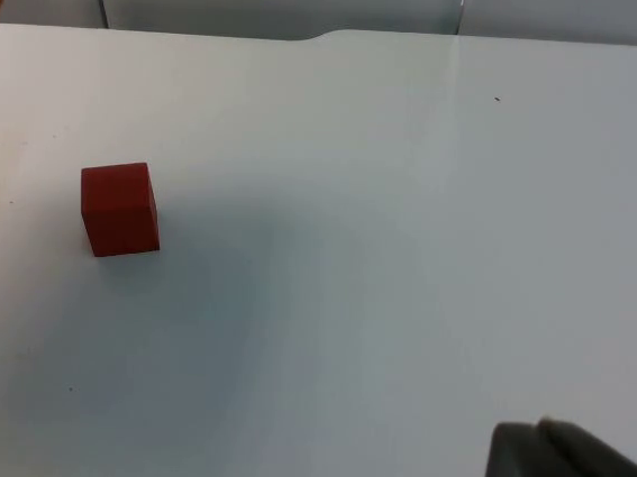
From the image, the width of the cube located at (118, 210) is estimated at 0.051 m.
